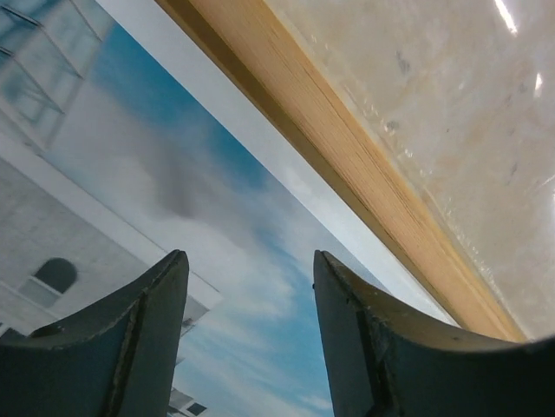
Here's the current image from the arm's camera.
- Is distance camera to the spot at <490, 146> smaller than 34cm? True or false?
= true
